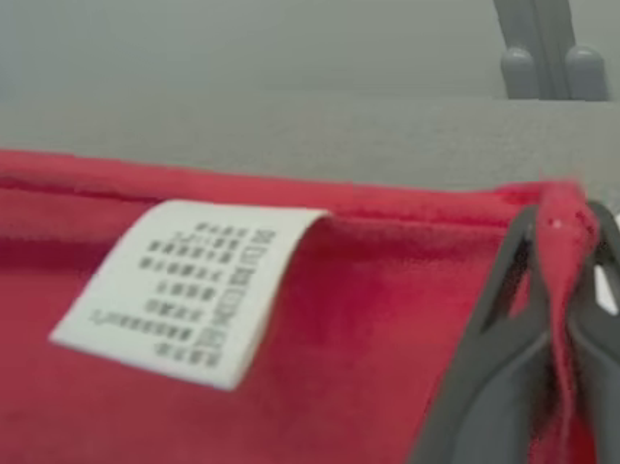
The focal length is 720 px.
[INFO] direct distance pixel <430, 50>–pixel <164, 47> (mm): 385
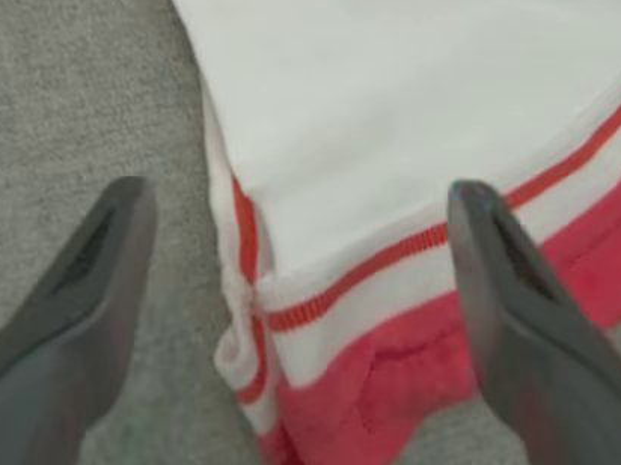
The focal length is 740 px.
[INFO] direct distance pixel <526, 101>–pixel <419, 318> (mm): 62
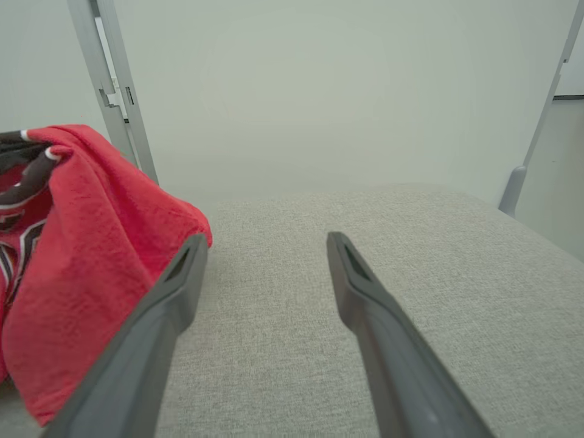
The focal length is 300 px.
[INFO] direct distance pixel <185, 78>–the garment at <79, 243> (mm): 552
